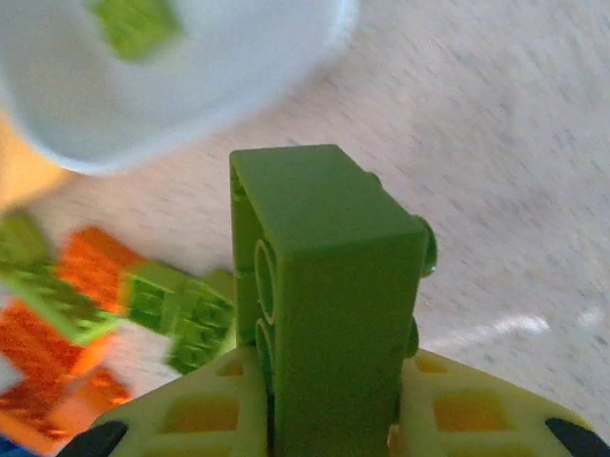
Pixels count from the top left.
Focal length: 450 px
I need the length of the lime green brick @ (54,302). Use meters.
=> Best guess, 0.065 m.
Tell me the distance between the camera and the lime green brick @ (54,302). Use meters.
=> The depth is 0.270 m.
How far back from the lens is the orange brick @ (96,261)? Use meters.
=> Roughly 0.260 m.
